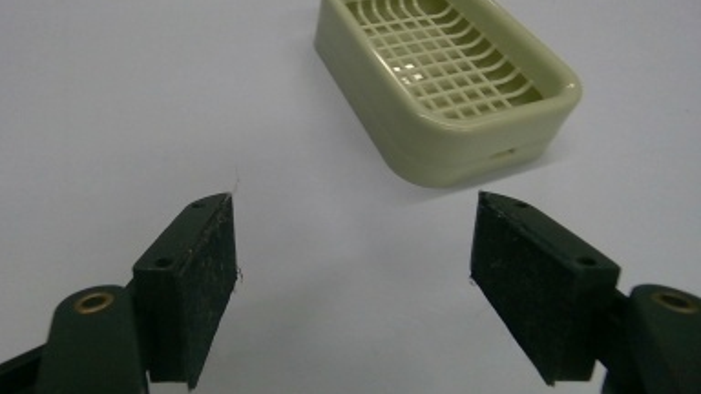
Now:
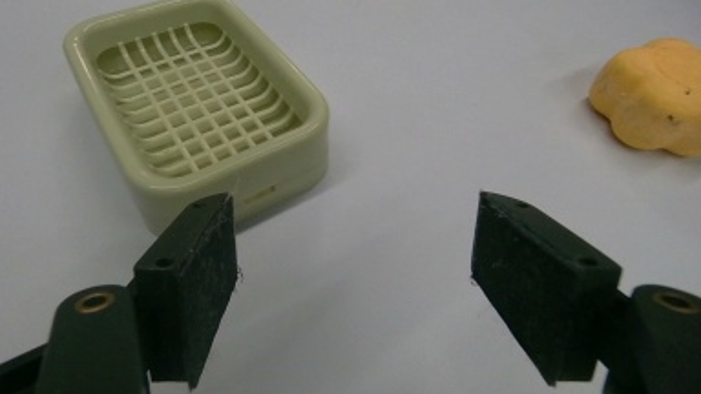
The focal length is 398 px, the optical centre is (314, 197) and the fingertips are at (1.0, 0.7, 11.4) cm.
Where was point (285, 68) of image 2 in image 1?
[530, 42]
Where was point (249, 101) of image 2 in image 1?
[481, 69]
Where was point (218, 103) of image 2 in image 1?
[453, 66]
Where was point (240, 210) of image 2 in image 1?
[480, 166]
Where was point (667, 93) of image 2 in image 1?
out of view
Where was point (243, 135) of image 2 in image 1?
[483, 99]
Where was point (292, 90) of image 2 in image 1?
[537, 64]
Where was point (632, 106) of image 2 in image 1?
out of view
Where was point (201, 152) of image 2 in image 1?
[447, 106]
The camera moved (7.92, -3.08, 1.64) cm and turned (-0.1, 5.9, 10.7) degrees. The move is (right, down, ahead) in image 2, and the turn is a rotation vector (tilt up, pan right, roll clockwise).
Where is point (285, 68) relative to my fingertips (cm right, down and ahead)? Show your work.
In image 1: (530, 42)
Lens distortion: small
Corrected for the turn = (530, 42) rotated by (0.1, -5.9, -10.7) degrees = (449, 16)
Disparity in x = 449 - 285 = 164 px
Pixels from centre = 449 - 314 = 135 px
Depth = (focal length * move right - pixels from centre * move ahead) / disparity = (398 * 7.92 - 135 * 1.64) / 164 = (3152.16 - 221.4) / 164 = 2930.76 / 164 = 17.9 cm
Right of the camera = (x - centre x) * depth / focal length = (285 - 314) * 17.9 / 398 = -1.3 cm
Down from the camera = (y - centre y) * depth / focal length = (68 - 197) * 17.9 / 398 = -5.8 cm
Offset = (right, down, depth) - fingertips = (-1.3, -5.8, 17.9) - (1.0, 0.7, 11.4) = (-2.3, -6.5, 6.5) cm
Would closing now pinch that exact spot? no
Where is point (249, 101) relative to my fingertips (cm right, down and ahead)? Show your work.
In image 1: (481, 69)
Lens distortion: small
Corrected for the turn = (481, 69) rotated by (0.1, -5.9, -10.7) degrees = (410, 48)
Disparity in x = 410 - 249 = 161 px
Pixels from centre = 410 - 314 = 96 px
Depth = (focal length * move right - pixels from centre * move ahead) / disparity = (398 * 7.92 - 96 * 1.64) / 161 = (3152.16 - 157.44) / 161 = 2994.72 / 161 = 18.6 cm
Right of the camera = (x - centre x) * depth / focal length = (249 - 314) * 18.6 / 398 = -3.0 cm
Down from the camera = (y - centre y) * depth / focal length = (101 - 197) * 18.6 / 398 = -4.5 cm
Offset = (right, down, depth) - fingertips = (-3.0, -4.5, 18.6) - (1.0, 0.7, 11.4) = (-4.0, -5.2, 7.2) cm
Would closing now pinch that exact spot? no
